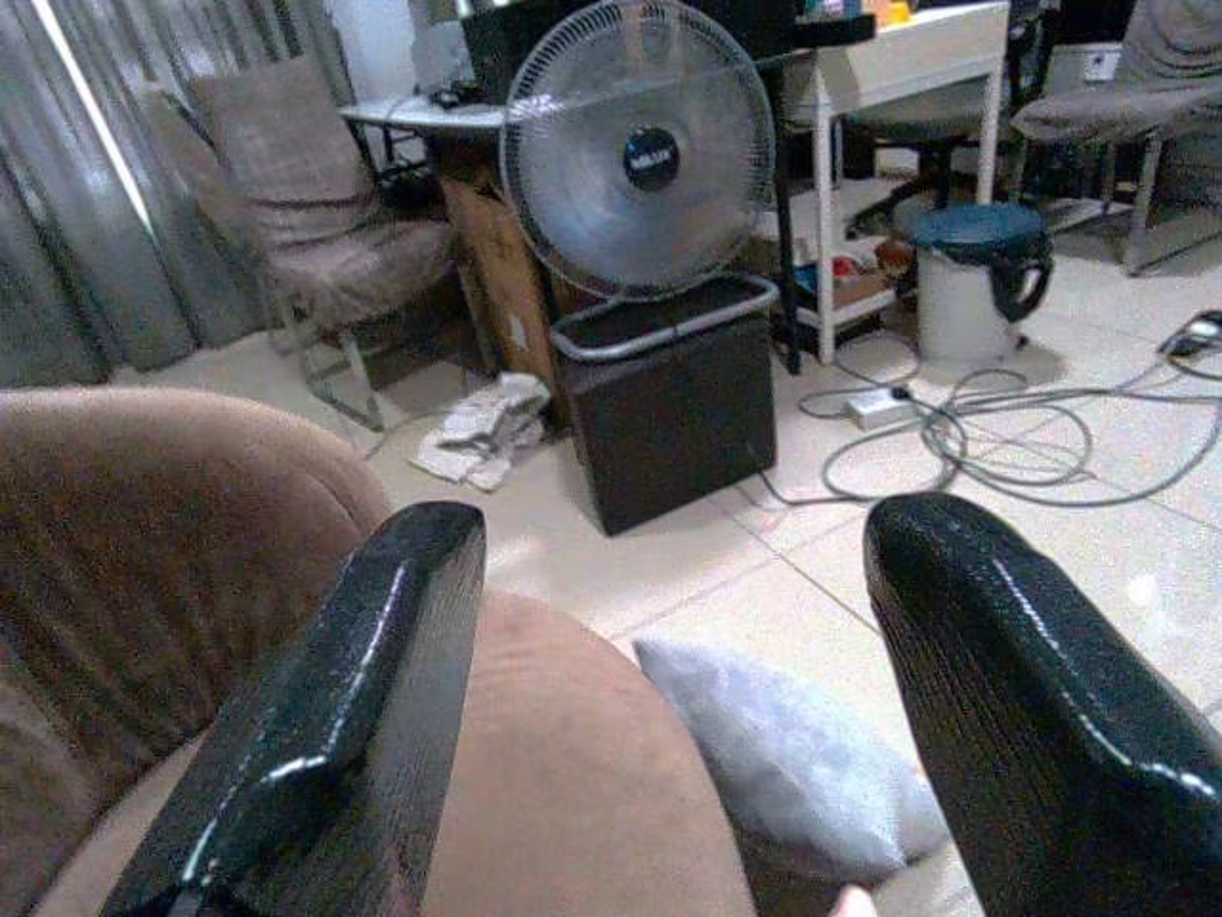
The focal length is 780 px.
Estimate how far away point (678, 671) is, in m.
0.698
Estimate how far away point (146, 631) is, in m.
0.641
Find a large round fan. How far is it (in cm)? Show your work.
Location: (638, 153)
Edge pixels: (501, 149), (772, 149)
Apparent span = 772 - 501 = 271 px
True span ≈ 45.3 cm
Distance from the camera = focal length × true span / apparent span = 780 × 45.3 / 271 = 130.4 cm
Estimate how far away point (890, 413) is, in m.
1.557
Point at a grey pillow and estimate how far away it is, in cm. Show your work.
Location: (833, 803)
Edge pixels: (635, 642), (904, 864)
Apparent span = √((904 - 635)² + (864 - 642)²) = 349 px
True span ≈ 27.7 cm
Distance from the camera = focal length × true span / apparent span = 780 × 27.7 / 349 = 61.9 cm
